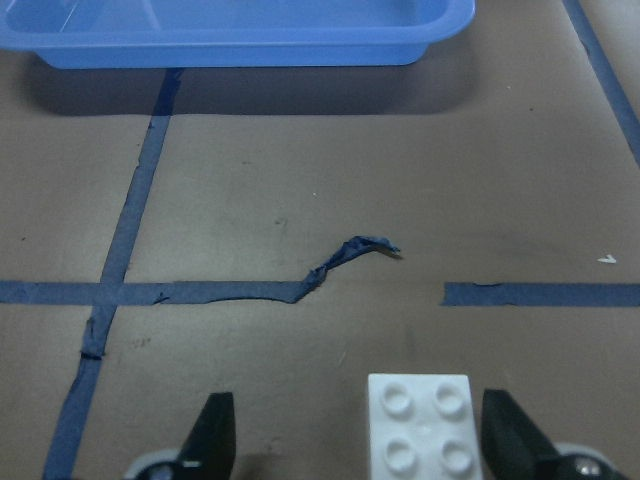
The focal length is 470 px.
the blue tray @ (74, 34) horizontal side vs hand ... left
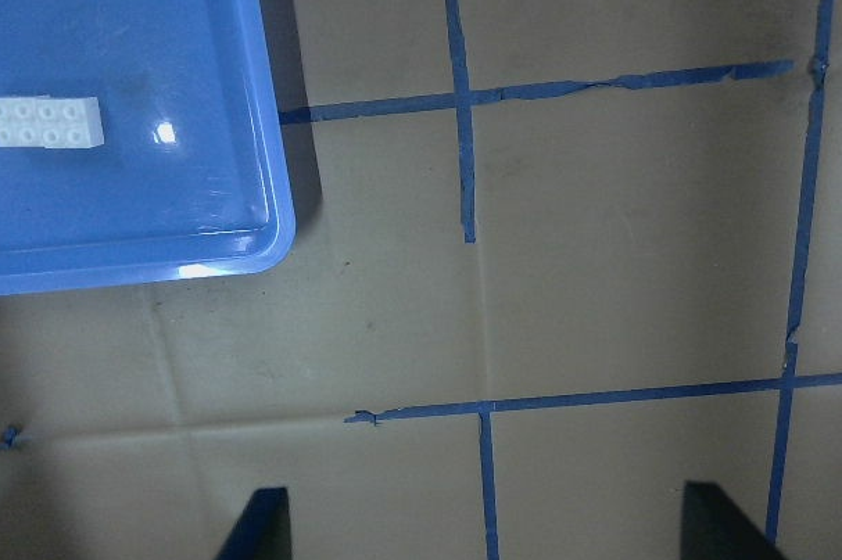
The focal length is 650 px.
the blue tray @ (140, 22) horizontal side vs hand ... left
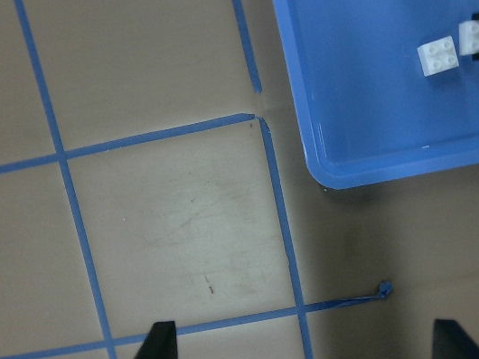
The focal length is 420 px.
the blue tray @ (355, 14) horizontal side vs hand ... right
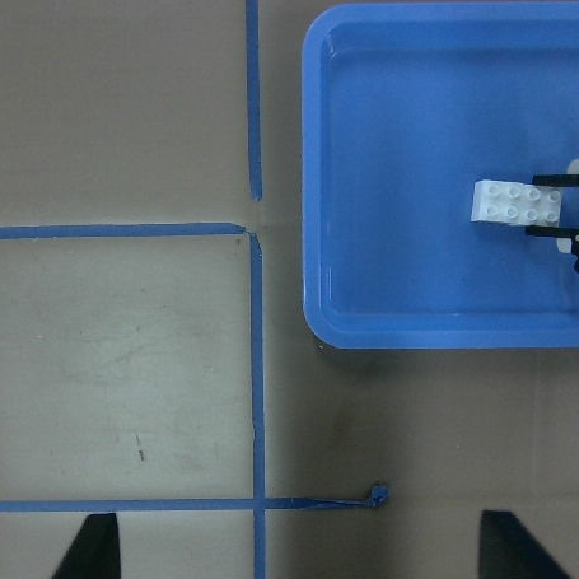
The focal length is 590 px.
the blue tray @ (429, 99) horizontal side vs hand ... right
